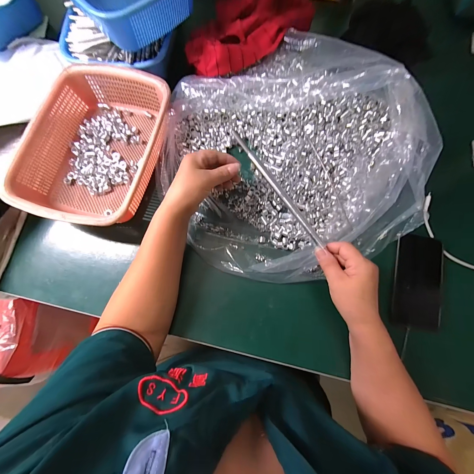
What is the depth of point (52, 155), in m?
0.365
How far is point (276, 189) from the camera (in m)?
0.326
